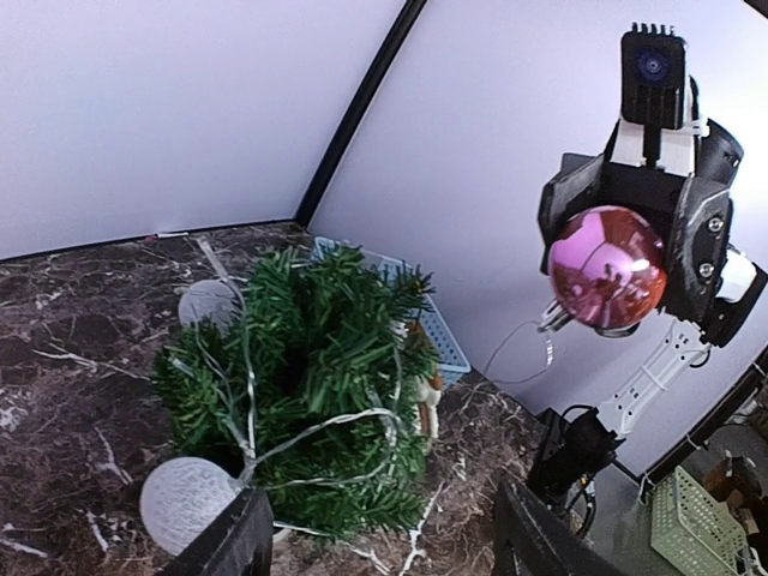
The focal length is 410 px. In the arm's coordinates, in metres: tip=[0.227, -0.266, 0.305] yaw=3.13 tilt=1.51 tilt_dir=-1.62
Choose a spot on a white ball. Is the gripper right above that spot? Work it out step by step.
White ball: at (187, 491)
Going straight down, the gripper lands: below the picture
Gap right in the picture: about -0.047 m
Gap up in the picture: about 0.036 m
Picture right, in the arm's axes = (cos(yaw), sin(yaw)) = (cos(3.13), sin(3.13)) = (-1.000, 0.012)
Picture up, in the arm's axes = (-sin(yaw), cos(yaw)) = (-0.012, -1.000)
Move = gap right * picture right + gap up * picture up = -0.047 * (-1.000, 0.012) + 0.036 * (-0.012, -1.000) = (0.047, -0.037) m
Target = tip + move = (0.227, -0.266) + (0.047, -0.037) = (0.274, -0.303) m
Length of the move = sqrt(0.047^2 + (-0.037)^2) = 0.060 m
Lined up (within 0.02 m)? 0.060 >= 0.02, so no
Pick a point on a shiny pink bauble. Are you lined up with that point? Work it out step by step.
Shiny pink bauble: at (606, 257)
Going straight down, the gripper lands: below the picture
Gap right in the picture: about 0.050 m
Gap up in the picture: about 0.061 m
Picture right, in the arm's axes = (cos(yaw), sin(yaw)) = (cos(3.13), sin(3.13)) = (-1.000, 0.012)
Picture up, in the arm's axes = (-sin(yaw), cos(yaw)) = (-0.012, -1.000)
Move = gap right * picture right + gap up * picture up = 0.050 * (-1.000, 0.012) + 0.061 * (-0.012, -1.000) = (-0.051, -0.060) m
Target = tip + move = (0.227, -0.266) + (-0.051, -0.060) = (0.176, -0.326) m
Length of the move = sqrt((-0.051)^2 + (-0.060)^2) = 0.079 m
Lined up (within 0.02 m)? 0.079 >= 0.02, so no
